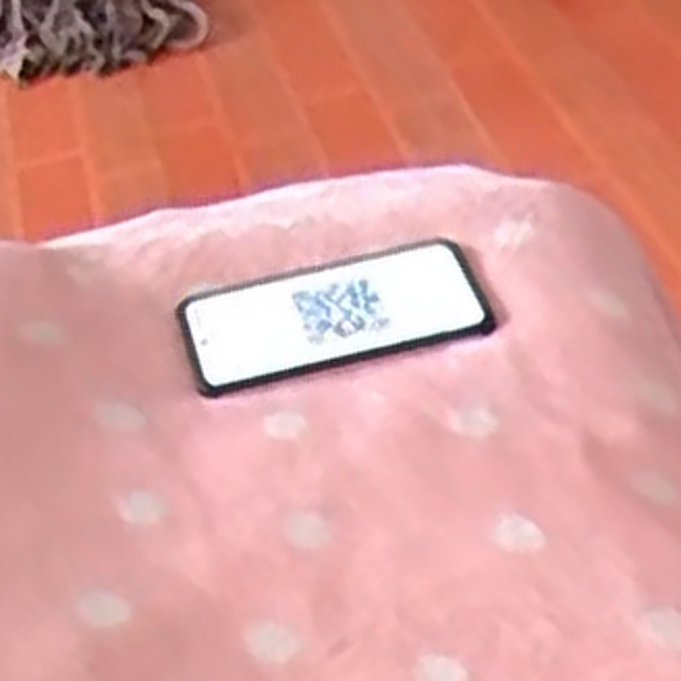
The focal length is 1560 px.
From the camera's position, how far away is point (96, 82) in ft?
7.03

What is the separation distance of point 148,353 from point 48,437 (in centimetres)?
8.9

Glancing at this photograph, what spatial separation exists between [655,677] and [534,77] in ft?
5.04

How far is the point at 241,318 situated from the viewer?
855 millimetres

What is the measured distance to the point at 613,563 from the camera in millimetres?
710

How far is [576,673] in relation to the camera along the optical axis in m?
0.67

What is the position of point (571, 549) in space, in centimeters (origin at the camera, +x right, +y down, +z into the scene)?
(10.3, 9.3, 71.7)

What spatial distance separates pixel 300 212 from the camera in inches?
37.13

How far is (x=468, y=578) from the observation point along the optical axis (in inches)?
27.85

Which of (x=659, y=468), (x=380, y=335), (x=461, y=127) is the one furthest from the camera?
(x=461, y=127)

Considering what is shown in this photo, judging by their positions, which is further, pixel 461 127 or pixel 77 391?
pixel 461 127

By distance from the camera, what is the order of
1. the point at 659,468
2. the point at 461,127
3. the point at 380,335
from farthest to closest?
the point at 461,127 → the point at 380,335 → the point at 659,468

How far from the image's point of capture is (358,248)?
895 millimetres

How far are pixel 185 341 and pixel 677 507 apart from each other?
276mm

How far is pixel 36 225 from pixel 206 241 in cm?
108.1

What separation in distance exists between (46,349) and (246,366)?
0.11 meters

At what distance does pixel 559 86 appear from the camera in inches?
83.53

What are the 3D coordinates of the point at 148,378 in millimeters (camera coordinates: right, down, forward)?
(-102, 20, 825)

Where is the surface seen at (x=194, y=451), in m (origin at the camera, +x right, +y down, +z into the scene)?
(-0.073, 0.055, 0.782)

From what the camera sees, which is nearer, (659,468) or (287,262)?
(659,468)

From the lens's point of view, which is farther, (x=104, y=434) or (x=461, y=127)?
(x=461, y=127)

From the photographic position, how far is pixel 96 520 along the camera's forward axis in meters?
0.73

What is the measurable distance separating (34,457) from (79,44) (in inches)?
58.85
